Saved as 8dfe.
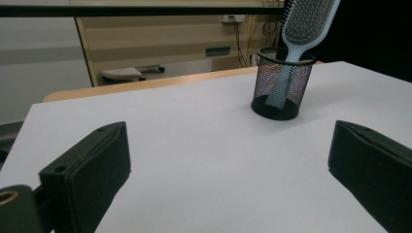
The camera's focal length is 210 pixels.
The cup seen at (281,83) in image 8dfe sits 0.314m from the camera.
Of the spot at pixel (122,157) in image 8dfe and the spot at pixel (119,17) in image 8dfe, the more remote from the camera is the spot at pixel (119,17) in image 8dfe.
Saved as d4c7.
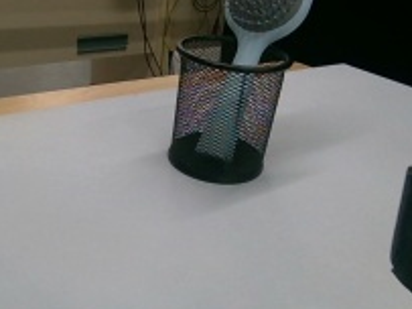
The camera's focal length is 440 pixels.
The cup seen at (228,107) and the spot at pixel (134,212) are 0.103m apart.
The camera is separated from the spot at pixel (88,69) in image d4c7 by 2.379m.
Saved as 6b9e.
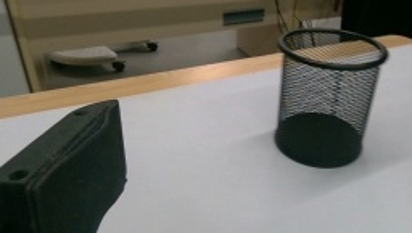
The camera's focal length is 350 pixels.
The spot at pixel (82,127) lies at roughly 0.081m from the camera.
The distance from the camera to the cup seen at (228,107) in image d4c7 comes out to 0.331m.
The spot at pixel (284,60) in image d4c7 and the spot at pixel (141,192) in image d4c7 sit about 0.149m from each other.
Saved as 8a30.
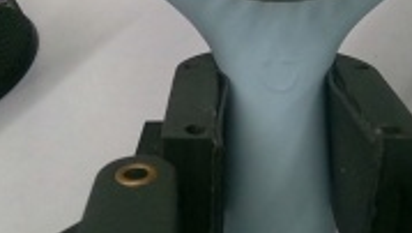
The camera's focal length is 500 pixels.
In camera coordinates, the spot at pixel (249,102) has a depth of 0.091m.
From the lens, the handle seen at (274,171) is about 0.089m away.
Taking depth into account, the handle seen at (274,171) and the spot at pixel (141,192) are 0.029m apart.
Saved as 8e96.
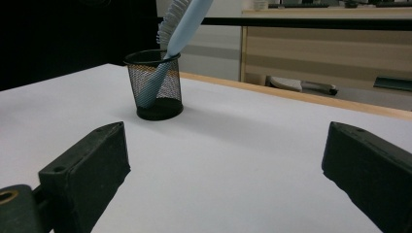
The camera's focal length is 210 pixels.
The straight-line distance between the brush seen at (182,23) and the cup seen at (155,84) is 0.098m.
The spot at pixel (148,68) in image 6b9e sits 2.005m from the camera.
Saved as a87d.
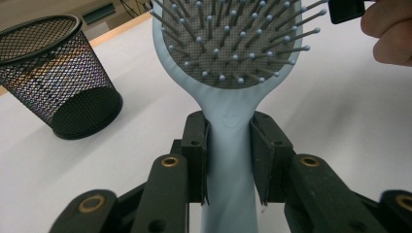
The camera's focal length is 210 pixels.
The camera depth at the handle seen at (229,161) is 0.089m.
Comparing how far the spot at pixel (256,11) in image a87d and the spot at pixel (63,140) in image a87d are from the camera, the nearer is the spot at pixel (256,11) in image a87d.
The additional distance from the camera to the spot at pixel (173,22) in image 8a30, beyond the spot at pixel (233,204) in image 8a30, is 0.161m.
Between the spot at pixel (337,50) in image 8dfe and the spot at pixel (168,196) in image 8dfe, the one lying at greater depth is the spot at pixel (337,50) in image 8dfe.
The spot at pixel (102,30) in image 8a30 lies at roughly 0.258m from the camera.
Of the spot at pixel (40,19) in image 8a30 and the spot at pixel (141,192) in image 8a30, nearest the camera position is the spot at pixel (141,192) in image 8a30.
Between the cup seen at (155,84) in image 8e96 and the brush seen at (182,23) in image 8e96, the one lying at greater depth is the cup.
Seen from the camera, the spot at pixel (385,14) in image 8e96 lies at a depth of 1.009m.
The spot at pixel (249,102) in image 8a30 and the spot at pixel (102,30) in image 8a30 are 0.182m apart.
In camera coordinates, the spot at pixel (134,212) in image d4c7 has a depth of 0.306m.
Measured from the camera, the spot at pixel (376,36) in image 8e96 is 1.074m away.
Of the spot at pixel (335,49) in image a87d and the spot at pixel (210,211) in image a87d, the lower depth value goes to the spot at pixel (210,211) in image a87d.
